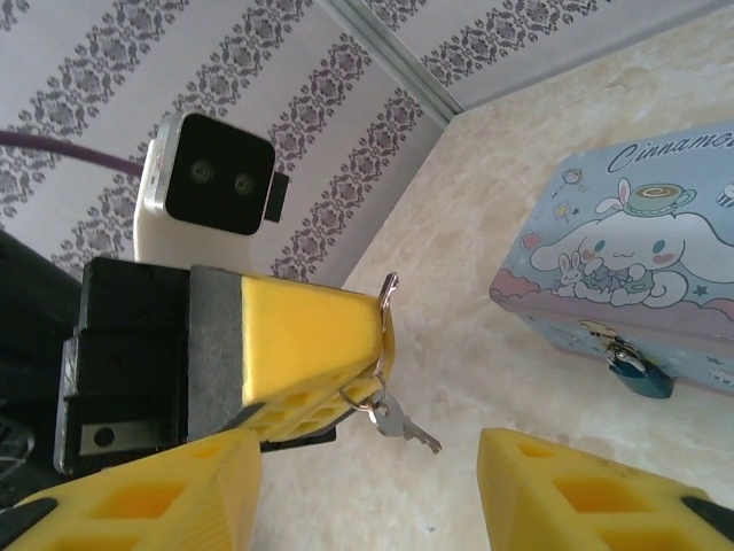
Taking depth into account, what's the distance between the spot at pixel x=358, y=115 and the padlock at x=635, y=373? I need it in inches. -> 26.2 in.
How far is the spot at pixel x=435, y=230 from me, looking through this camera? I need it in inches. -> 23.8 in.
What's the distance from my viewpoint to the padlock at x=635, y=373? I need it in inches. -> 9.9 in.
